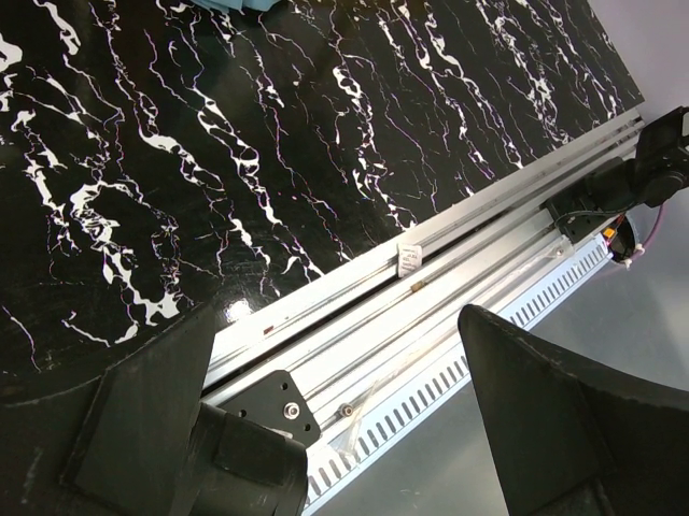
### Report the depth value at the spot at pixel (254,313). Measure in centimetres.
37.2 centimetres or so.

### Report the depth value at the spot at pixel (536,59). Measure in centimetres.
63.5 centimetres or so.

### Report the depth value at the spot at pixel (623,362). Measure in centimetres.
54.4 centimetres or so.

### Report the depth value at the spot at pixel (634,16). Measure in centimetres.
71.2 centimetres or so.

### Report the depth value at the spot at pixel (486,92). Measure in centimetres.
56.8 centimetres or so.

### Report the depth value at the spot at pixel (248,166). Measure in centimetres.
40.3 centimetres or so.

